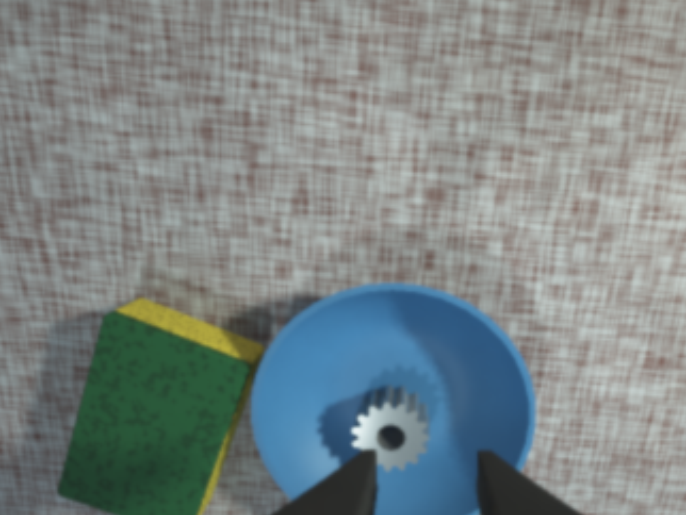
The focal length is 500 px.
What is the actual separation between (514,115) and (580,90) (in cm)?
2.9

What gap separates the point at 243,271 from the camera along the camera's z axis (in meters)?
0.241

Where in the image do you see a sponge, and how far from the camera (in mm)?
(158,416), 228 mm

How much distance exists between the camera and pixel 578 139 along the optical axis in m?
0.208

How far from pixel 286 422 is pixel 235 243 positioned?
0.085 metres

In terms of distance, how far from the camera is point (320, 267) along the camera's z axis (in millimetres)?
235

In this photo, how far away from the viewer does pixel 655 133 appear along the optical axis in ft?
0.666

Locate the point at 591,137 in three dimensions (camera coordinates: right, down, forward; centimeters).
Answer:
(10.6, -5.1, 20.7)

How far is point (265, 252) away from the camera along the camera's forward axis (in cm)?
23.7

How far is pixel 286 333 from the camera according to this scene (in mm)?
210

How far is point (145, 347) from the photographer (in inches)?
8.78

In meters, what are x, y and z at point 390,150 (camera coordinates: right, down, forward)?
(0.022, -0.045, 0.221)

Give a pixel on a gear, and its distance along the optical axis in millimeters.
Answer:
[393, 439], 230 millimeters

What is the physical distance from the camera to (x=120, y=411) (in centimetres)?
23.0

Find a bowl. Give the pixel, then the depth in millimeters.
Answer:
(395, 354), 233 millimeters
